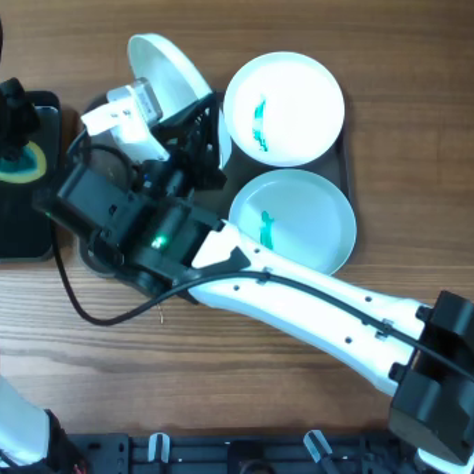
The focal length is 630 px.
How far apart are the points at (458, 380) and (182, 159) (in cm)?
30.5
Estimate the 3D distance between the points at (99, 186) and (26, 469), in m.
0.342
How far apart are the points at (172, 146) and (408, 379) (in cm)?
29.6
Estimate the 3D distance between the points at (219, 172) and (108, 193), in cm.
12.0
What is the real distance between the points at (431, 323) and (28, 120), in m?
0.497
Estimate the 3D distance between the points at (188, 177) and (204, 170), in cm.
2.3
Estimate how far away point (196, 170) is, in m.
0.603
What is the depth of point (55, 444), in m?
0.700
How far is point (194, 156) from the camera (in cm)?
58.8
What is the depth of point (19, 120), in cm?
71.6
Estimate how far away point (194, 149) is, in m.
0.588
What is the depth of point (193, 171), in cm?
60.8
